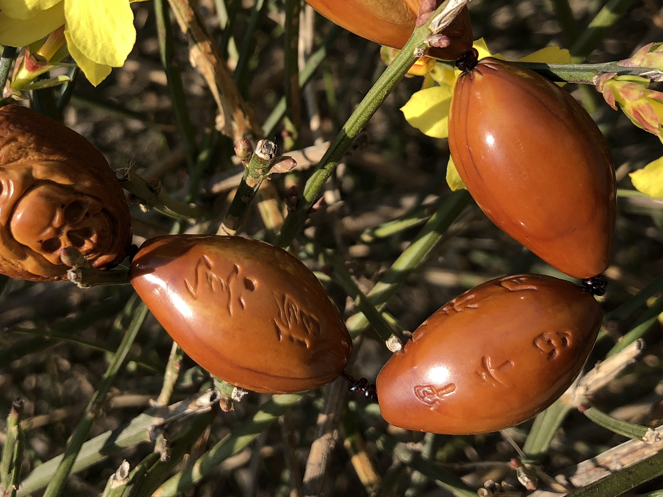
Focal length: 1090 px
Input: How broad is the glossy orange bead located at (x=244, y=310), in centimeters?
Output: I'd put it at 1.5 cm.
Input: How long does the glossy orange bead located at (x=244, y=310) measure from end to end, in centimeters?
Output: Maybe 2.6 cm.
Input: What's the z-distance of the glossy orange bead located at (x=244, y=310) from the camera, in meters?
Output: Somewhere near 0.117 m.
